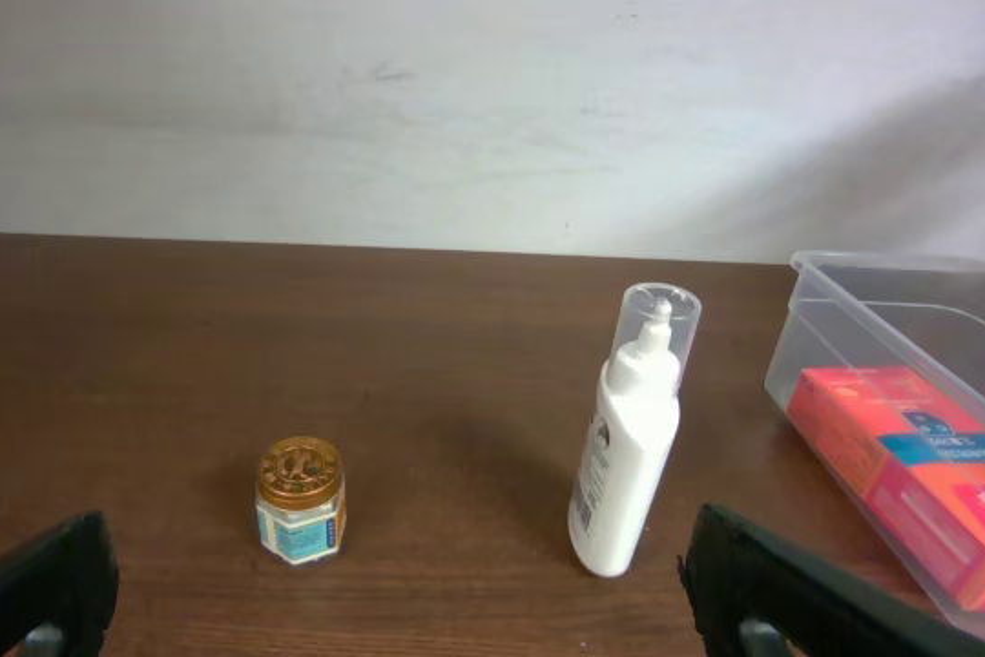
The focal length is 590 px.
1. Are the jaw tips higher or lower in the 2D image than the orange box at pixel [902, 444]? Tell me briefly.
In the 2D image, the jaw tips appear lower than the orange box at pixel [902, 444].
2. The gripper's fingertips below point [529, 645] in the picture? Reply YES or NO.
NO.
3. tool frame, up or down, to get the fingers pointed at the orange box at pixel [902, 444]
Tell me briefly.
Move the gripper down.
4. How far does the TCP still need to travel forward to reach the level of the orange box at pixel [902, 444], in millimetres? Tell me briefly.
The orange box at pixel [902, 444] is 173 mm ahead.
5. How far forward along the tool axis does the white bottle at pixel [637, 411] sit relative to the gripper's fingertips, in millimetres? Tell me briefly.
Looks like 130 mm.
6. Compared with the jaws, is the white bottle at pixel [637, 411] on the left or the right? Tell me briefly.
right
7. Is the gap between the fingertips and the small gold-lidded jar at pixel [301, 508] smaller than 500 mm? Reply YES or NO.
YES.
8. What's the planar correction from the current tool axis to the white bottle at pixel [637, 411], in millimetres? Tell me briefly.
Move the gripper 93 mm right and 62 mm down.
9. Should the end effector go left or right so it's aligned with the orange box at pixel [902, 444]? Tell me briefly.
Right, judging by the image.
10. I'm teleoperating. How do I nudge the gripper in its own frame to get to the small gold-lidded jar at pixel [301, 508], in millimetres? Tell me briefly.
Go 47 mm left, 117 mm down and 133 mm forward.
